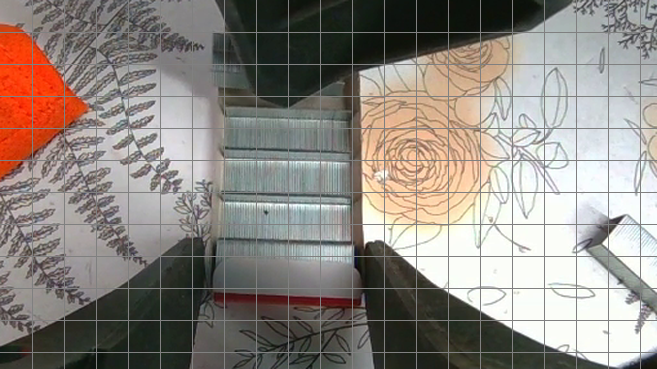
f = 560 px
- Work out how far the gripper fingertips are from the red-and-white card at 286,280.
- around 0.3 inches
